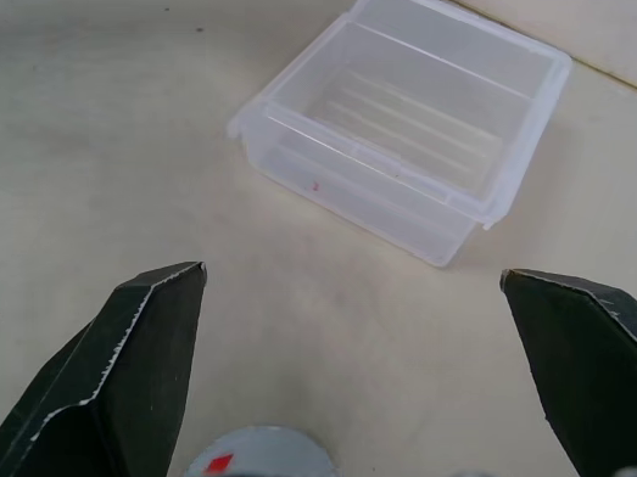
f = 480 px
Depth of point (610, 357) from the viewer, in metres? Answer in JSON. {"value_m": 0.069}
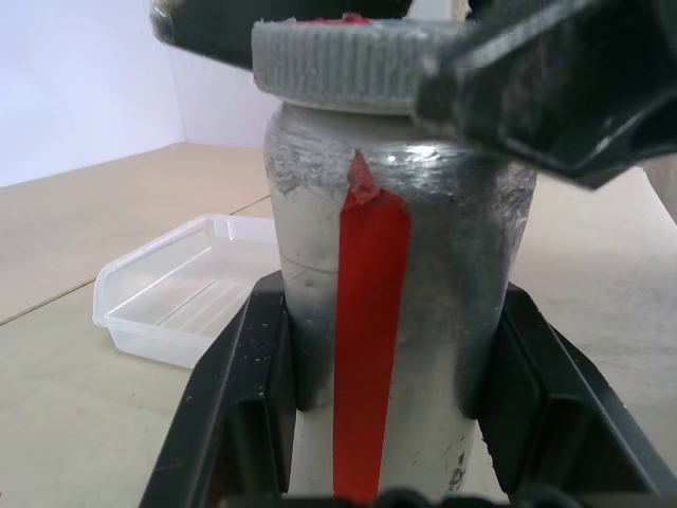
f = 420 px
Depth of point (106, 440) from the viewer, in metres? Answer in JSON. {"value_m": 0.170}
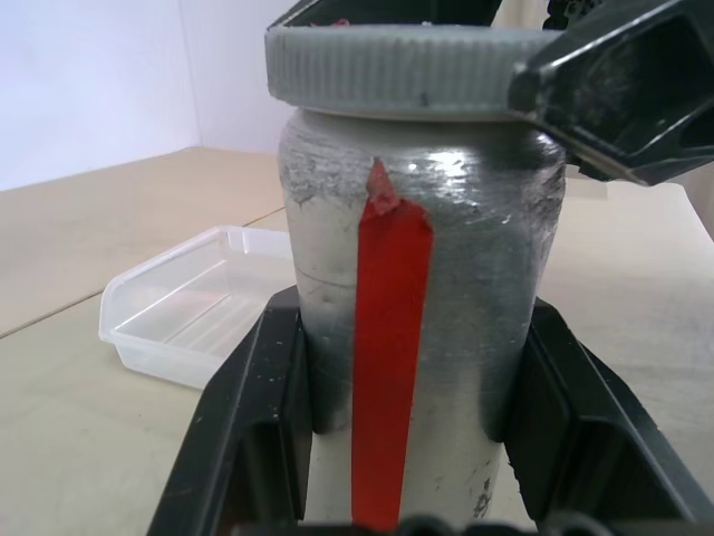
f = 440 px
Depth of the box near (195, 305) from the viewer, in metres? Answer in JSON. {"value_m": 0.268}
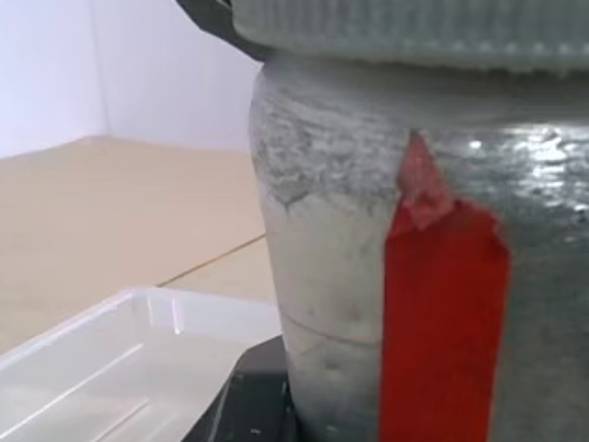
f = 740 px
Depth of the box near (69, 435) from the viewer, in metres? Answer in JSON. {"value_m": 0.258}
